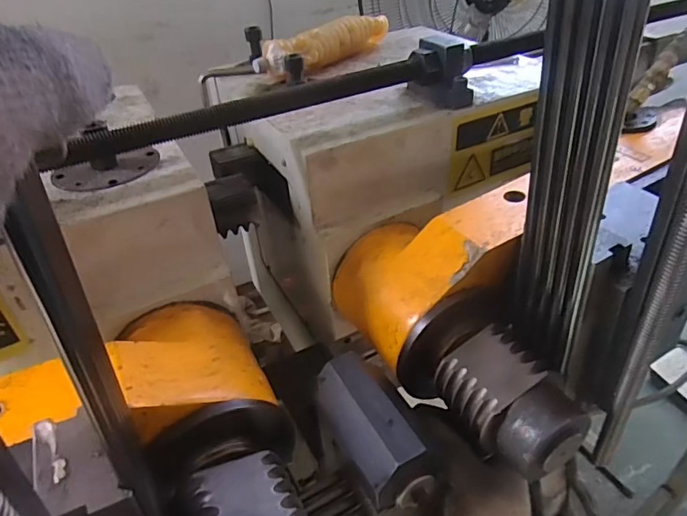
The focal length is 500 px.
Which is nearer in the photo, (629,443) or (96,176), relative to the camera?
(96,176)

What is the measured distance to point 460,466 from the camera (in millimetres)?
399

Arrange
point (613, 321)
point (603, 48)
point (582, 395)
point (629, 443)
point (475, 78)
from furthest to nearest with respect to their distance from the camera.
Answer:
point (629, 443) → point (475, 78) → point (582, 395) → point (613, 321) → point (603, 48)

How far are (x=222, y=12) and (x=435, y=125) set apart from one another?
1.31m

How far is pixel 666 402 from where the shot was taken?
63.97 inches

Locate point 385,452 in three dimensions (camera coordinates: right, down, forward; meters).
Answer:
(0.030, 0.138, 0.356)

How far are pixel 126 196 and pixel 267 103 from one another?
0.15 m

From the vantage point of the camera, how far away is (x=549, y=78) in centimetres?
30.1

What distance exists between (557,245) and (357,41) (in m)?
0.48

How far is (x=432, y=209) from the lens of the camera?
54.6 cm

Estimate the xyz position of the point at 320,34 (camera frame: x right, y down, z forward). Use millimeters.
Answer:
(-31, -301, 667)

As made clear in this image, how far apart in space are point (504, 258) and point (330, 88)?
239mm

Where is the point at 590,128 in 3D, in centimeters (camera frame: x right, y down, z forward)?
(14.7, -7.7, 29.2)

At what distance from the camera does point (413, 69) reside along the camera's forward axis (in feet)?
1.72

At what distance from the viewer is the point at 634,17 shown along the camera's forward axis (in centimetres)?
24.2

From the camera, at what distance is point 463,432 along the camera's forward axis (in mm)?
421

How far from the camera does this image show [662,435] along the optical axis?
145.8cm

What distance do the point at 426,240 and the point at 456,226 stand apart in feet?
0.10

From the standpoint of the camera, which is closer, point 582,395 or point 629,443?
point 582,395

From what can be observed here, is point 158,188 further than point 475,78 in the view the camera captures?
No

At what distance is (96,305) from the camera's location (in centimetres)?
41.7

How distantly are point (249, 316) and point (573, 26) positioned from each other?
3.930ft

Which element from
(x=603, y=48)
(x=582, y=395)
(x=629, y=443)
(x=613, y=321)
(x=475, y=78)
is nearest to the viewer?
(x=603, y=48)
